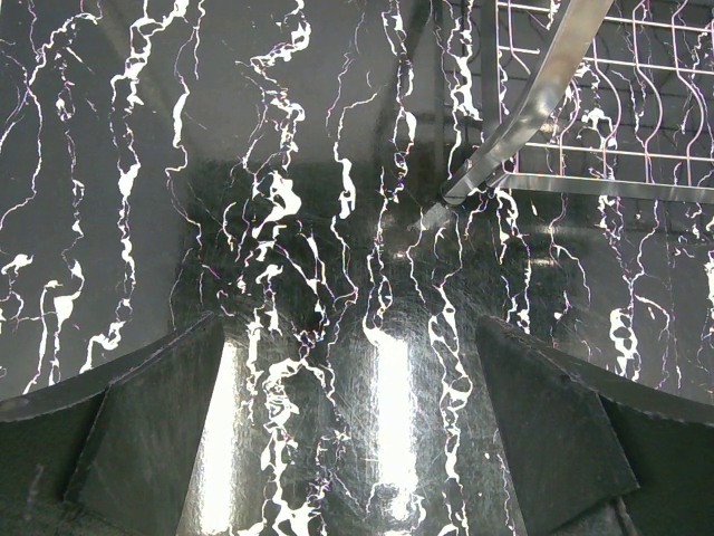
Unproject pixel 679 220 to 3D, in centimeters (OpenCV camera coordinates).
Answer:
(30.2, -4.8, 40.4)

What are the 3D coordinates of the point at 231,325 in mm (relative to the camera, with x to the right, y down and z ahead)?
(-100, 42, 341)

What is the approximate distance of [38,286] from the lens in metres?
0.328

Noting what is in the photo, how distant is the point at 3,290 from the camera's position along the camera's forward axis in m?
0.325

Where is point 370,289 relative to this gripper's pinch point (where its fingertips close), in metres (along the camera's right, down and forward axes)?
(0.012, -0.005, 0.210)

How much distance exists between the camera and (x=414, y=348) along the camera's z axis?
0.357 m

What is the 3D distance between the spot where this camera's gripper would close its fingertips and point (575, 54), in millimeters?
178

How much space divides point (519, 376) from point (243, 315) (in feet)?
0.873

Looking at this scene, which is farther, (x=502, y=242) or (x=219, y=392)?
(x=502, y=242)

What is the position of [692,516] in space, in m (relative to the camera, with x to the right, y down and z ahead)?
(0.047, 0.034, 0.060)

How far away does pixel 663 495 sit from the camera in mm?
63

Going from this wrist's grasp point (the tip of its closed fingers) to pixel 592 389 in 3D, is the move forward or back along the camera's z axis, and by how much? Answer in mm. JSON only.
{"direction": "back", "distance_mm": 66}

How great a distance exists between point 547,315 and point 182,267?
307 mm

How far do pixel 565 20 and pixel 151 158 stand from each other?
0.307 meters

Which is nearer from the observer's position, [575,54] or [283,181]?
[575,54]

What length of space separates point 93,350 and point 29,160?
160 millimetres

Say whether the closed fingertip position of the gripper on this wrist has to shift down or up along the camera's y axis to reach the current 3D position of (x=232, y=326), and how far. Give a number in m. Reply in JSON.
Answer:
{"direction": "down", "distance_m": 0.023}

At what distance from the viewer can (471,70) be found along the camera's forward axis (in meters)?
0.400

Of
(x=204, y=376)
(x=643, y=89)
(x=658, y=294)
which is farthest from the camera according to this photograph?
(x=643, y=89)

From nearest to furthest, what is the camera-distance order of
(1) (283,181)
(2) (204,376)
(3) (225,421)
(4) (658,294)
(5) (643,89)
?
(2) (204,376), (3) (225,421), (1) (283,181), (4) (658,294), (5) (643,89)

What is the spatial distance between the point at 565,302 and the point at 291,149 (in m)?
0.271

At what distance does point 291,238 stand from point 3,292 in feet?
0.721

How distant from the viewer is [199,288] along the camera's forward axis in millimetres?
343

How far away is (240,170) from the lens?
0.360 metres

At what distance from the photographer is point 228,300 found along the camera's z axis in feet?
1.129

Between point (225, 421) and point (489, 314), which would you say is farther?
point (489, 314)

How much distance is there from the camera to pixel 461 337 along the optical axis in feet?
1.190
